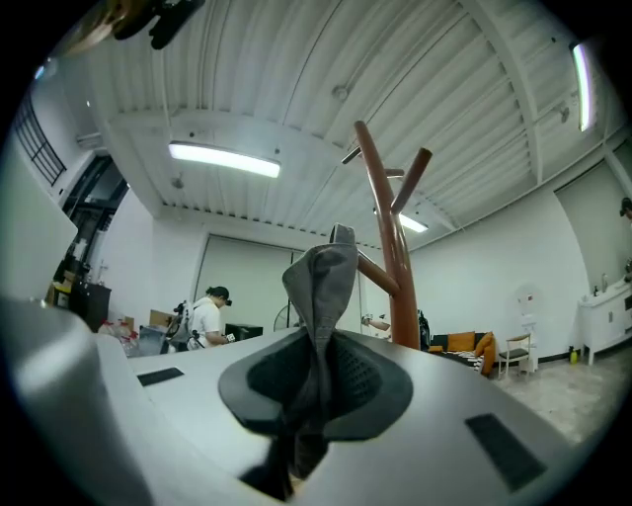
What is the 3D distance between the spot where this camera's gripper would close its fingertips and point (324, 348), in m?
0.023

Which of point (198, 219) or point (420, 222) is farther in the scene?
point (198, 219)

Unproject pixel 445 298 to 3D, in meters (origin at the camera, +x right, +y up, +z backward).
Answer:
(3.171, -1.166, -2.934)

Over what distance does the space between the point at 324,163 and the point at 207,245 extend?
3.109 m

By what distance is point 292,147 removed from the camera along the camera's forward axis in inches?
66.74

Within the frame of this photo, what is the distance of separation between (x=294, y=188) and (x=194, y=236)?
2.523 m

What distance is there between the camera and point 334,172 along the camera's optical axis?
206.9cm

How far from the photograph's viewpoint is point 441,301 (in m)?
3.009

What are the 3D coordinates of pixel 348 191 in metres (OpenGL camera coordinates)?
(0.521, 1.038, -2.425)

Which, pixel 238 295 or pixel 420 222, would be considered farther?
pixel 238 295

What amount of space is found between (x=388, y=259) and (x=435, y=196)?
3204mm

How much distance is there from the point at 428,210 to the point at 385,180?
3.139 metres

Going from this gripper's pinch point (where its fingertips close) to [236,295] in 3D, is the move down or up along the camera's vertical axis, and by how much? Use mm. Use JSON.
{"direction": "down", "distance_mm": 933}

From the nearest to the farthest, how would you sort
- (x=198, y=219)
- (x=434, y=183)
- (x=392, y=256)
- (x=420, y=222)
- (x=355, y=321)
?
(x=392, y=256)
(x=434, y=183)
(x=420, y=222)
(x=198, y=219)
(x=355, y=321)

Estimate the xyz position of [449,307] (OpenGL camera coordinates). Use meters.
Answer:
(3.199, -1.357, -2.789)

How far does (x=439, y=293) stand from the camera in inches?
122.16

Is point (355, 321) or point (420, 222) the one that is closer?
point (420, 222)

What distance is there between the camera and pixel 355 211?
294.8 cm

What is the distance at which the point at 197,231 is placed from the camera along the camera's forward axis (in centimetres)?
283.6

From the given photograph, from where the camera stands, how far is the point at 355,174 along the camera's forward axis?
208.4 centimetres

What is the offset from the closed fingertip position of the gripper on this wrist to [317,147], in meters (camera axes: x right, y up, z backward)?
(0.005, 1.330, -1.508)

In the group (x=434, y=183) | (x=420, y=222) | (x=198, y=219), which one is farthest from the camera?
(x=198, y=219)

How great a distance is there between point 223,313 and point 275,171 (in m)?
3.020

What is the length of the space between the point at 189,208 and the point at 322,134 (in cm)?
332.6

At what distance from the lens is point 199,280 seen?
2.792 m

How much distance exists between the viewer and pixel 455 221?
2.871 metres

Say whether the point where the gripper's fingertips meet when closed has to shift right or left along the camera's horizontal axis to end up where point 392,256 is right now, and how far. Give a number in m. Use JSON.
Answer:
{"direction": "right", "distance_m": 0.102}
